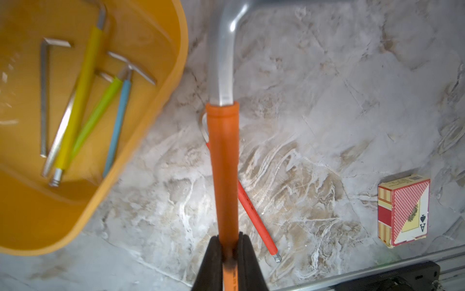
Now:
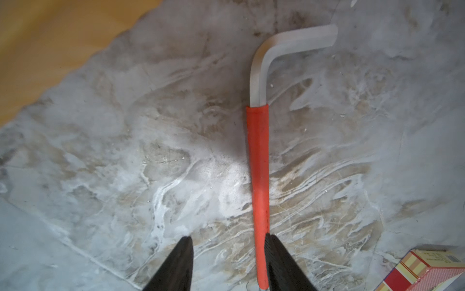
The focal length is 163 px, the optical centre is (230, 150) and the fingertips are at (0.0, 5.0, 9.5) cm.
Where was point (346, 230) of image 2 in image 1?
[312, 188]
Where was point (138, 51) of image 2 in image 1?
[151, 142]
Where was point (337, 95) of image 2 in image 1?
[250, 116]
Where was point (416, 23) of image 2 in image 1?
[268, 71]
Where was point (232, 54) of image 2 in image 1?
[190, 124]
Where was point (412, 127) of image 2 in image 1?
[305, 111]
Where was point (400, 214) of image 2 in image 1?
[344, 162]
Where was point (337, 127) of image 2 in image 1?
[260, 131]
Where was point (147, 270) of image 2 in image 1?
[192, 268]
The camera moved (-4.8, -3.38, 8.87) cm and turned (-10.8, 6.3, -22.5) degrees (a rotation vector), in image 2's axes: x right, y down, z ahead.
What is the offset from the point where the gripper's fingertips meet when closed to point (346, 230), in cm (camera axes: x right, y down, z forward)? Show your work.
In image 1: (312, 188)
Lens distortion: small
Corrected for the turn = (312, 188) rotated by (10.8, -6.3, 22.5) degrees = (275, 179)
Disparity in x = 275 - 346 = -71 px
Pixels from centre = 275 - 230 = 45 px
Depth = (focal length * move right - pixels from centre * move ahead) / disparity = (163 * (-4.8) - 45 * 8.87) / (-71) = (-782.4 - 399.15) / (-71) = -1181.55 / (-71) = 16.6 cm
Right of the camera: about 11.9 cm
Down from the camera: about 7.6 cm
Offset = (right, down, depth) - fingertips = (11.9, 7.6, 16.6) - (0.0, 5.0, 9.5) = (11.9, 2.6, 7.1) cm
Would the fingertips close on that exact spot? no
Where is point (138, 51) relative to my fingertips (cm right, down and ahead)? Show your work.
In image 1: (151, 142)
Lens distortion: small, but non-square pixels can throw off triangulation
Depth: about 8.8 cm
Right of the camera: about -5.0 cm
Down from the camera: about -5.0 cm
Offset = (right, down, depth) - fingertips = (-5.0, -5.0, 8.8) - (0.0, 5.0, 9.5) = (-5.0, -10.0, -0.7) cm
Would the fingertips close on that exact spot? no
